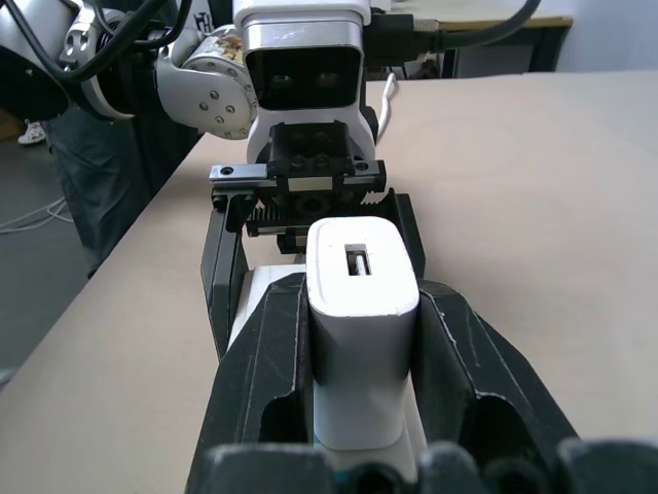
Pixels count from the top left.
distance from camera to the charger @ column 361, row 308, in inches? 3.0
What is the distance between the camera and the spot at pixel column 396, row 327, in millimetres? 78
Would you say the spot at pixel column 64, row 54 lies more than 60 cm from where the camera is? nope
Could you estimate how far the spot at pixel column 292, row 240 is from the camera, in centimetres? 18.8
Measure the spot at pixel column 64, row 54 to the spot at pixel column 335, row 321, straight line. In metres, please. 0.274
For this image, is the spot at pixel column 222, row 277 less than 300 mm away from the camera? yep
